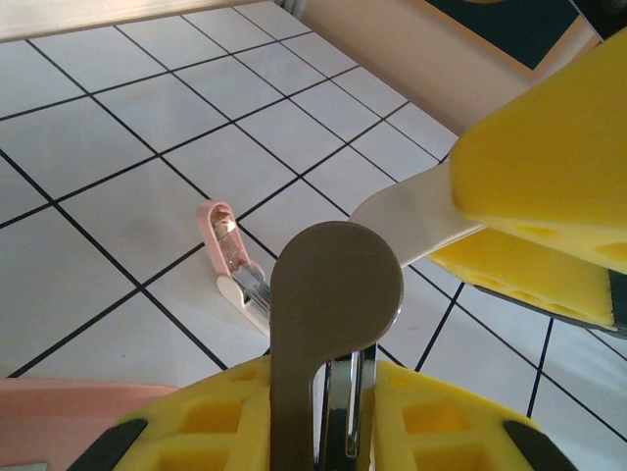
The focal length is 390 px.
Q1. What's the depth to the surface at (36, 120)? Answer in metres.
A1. Estimated at 0.340 m.

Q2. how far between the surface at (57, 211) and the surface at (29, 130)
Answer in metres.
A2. Around 0.094 m, point to point.

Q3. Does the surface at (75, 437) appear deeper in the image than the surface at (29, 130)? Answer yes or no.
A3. no

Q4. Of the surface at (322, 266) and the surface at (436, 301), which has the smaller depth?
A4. The surface at (322, 266), it seems.

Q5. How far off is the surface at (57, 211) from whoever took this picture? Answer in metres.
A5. The camera is 0.295 m from the surface at (57, 211).

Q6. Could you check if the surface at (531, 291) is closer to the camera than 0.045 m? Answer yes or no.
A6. no

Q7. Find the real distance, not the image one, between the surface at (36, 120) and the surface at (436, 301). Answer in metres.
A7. ~0.401 m

